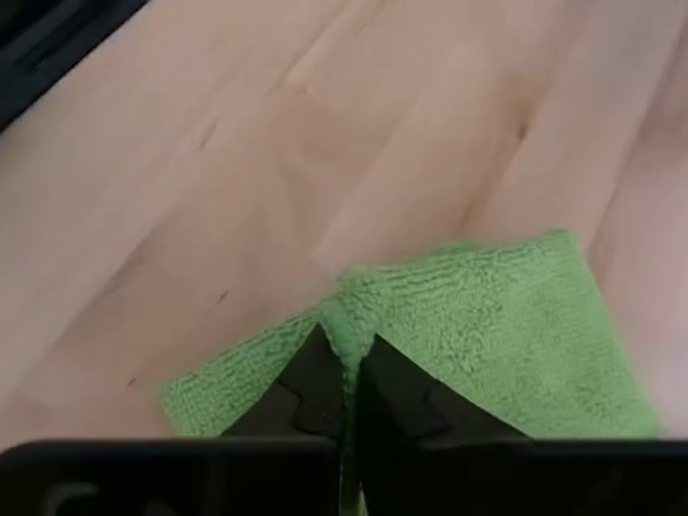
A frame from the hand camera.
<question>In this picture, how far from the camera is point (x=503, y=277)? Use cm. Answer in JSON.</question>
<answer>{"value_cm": 16.1}</answer>
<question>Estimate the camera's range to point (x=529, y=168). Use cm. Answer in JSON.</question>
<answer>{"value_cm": 19.5}</answer>
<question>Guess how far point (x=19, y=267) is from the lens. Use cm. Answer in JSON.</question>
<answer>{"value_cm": 12.6}</answer>
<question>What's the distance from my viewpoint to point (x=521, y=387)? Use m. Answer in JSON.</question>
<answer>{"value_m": 0.157}</answer>
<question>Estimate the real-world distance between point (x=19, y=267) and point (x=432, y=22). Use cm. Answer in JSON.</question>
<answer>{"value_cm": 18.1}</answer>
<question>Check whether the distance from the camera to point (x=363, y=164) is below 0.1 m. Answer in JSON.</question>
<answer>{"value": false}</answer>
